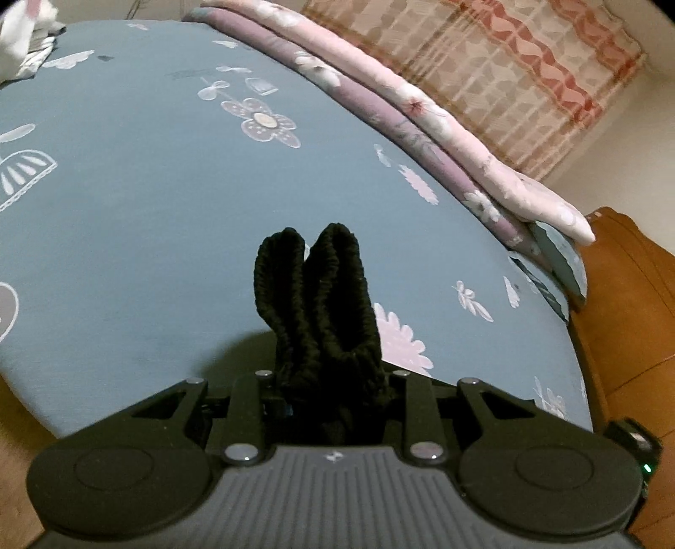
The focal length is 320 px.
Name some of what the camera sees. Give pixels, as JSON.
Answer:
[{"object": "black garment", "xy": [320, 304]}]

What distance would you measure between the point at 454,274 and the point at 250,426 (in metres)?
0.615

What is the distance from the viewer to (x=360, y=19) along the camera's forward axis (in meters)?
1.809

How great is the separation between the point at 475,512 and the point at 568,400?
0.947 metres

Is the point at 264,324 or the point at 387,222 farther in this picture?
the point at 387,222

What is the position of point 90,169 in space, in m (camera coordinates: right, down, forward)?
(-0.274, -0.128, 0.254)

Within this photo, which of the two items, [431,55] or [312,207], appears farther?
[431,55]

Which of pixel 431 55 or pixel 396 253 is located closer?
pixel 396 253

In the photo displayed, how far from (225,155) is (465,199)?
0.894 metres

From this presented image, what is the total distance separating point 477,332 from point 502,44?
2381 millimetres

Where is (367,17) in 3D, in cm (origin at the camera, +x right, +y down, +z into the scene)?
(26.2, -208.4, 177.9)

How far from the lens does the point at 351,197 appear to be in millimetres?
546

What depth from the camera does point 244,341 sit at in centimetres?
26.7

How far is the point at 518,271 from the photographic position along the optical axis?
99.5 cm

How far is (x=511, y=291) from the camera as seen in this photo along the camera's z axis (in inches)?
31.69

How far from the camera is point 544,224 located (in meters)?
0.964

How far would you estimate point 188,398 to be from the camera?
79 mm

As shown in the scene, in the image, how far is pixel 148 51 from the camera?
19.03 inches
